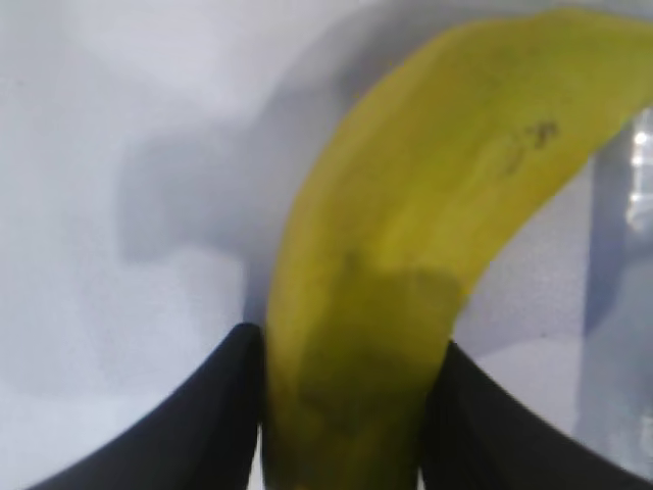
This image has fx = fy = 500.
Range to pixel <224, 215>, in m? 0.120 m.
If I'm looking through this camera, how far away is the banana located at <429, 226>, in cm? 8.2 cm.
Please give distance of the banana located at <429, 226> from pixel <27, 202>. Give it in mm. 94 mm.
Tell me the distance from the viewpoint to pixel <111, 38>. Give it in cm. 10.9 cm.
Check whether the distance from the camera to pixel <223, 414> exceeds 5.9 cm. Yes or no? Yes.
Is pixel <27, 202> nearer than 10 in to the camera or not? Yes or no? Yes.
